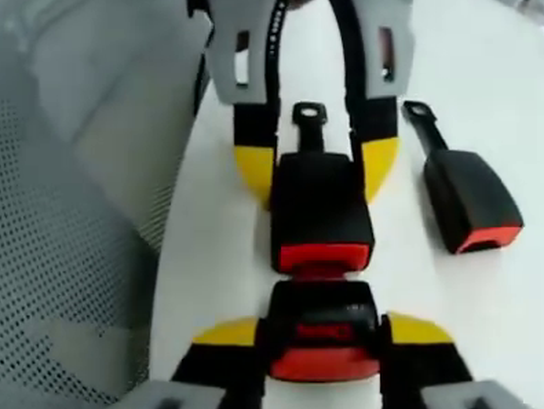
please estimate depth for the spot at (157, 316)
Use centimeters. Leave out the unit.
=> 14.3
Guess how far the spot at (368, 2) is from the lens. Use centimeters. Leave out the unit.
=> 9.9
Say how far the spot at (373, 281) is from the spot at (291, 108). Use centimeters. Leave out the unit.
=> 16.1
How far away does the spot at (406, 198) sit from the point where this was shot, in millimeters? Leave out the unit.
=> 180
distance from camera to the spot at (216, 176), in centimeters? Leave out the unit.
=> 19.8
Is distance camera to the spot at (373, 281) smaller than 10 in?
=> Yes
